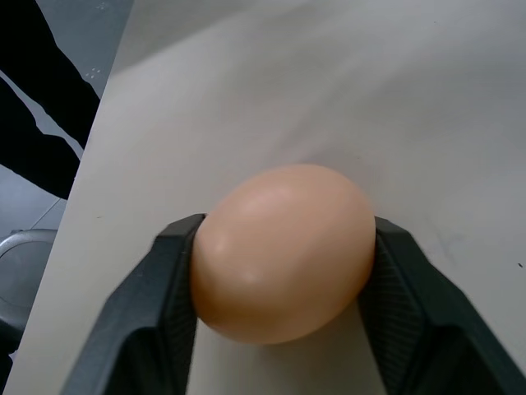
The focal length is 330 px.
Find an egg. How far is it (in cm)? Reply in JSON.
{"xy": [283, 250], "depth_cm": 6.8}
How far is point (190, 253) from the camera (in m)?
0.078
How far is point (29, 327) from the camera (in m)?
0.105
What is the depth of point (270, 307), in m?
0.067
